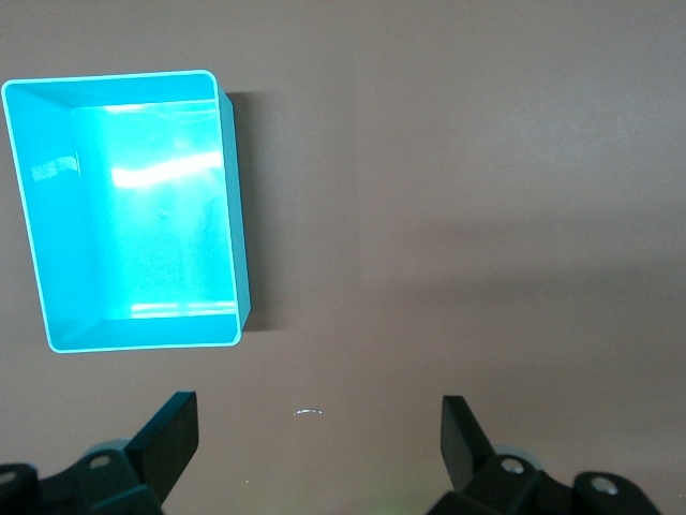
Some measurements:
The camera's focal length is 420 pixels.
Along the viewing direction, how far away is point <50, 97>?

Depth: 50.9cm.

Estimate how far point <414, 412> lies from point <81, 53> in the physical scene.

Estimated: 68.9cm.

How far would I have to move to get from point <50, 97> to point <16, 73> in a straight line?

It's about 9.5cm.

